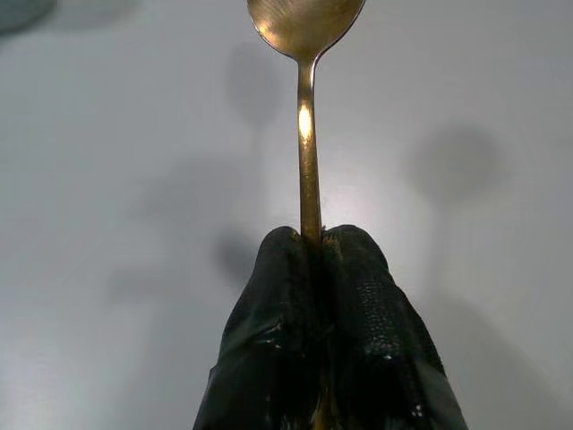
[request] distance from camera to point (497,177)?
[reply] 20.7 cm
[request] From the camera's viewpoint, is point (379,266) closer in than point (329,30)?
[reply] Yes
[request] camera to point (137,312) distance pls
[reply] 17.0 cm
